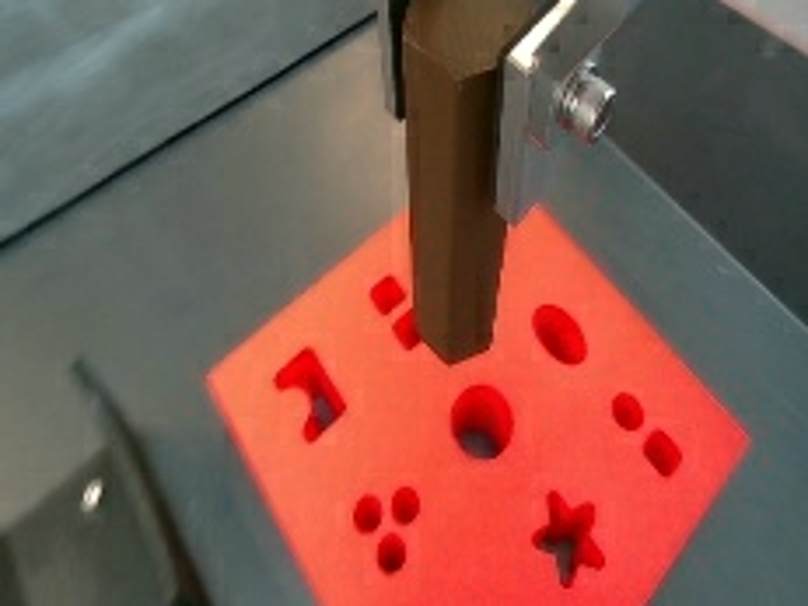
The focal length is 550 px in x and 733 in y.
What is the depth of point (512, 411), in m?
0.318
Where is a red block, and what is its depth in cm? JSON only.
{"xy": [428, 506], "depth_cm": 29.1}
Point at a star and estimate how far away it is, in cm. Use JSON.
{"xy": [568, 537], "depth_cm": 31.4}
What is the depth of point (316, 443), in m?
0.305
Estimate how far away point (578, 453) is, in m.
0.308
